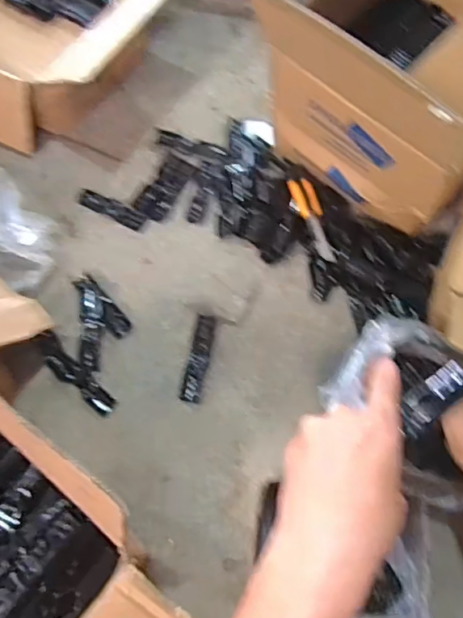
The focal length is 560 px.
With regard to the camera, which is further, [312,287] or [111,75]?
[111,75]

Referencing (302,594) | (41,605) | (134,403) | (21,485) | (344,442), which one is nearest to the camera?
(302,594)

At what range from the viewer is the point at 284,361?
2.784 ft

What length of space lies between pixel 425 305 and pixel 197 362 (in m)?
0.360

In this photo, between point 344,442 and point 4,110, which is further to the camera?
point 4,110

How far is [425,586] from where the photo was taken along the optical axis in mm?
629

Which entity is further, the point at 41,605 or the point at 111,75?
the point at 111,75

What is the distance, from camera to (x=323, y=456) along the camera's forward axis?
1.122ft

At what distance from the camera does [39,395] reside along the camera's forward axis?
2.711ft

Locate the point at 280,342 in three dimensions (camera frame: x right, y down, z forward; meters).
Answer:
(0.078, 0.049, 0.858)

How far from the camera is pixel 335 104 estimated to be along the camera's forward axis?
722 mm

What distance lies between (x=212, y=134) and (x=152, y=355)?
1.365ft

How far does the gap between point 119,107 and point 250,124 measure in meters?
0.252

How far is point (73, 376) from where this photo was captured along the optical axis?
851 mm

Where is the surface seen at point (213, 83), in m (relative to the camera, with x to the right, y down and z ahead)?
(-0.031, -0.430, 1.047)

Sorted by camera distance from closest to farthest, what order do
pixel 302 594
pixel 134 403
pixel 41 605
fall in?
pixel 302 594, pixel 41 605, pixel 134 403

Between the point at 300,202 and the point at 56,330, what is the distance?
42.5 cm

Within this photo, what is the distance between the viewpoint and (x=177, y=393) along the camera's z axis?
851mm

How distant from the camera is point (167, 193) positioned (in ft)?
3.214

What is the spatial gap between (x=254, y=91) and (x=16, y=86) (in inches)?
15.79

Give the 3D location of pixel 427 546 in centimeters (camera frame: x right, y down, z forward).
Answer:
(22.9, 27.4, 64.1)

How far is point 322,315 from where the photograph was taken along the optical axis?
862mm

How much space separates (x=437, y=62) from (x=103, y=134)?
0.631 m
